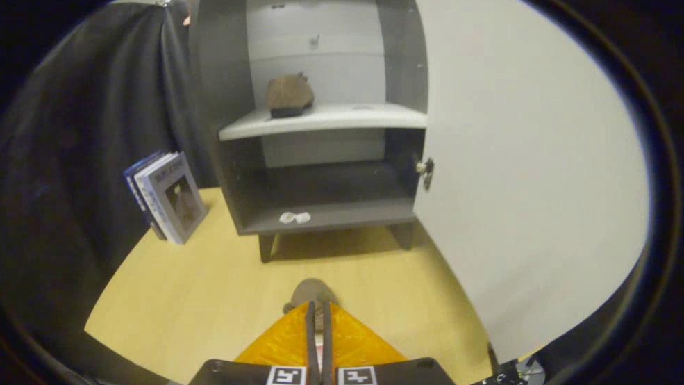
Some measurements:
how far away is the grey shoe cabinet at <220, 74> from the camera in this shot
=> 29.5 cm, roughly.
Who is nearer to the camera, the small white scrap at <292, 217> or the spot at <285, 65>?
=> The small white scrap at <292, 217> is nearer.
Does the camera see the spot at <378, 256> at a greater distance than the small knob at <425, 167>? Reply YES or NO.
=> YES.
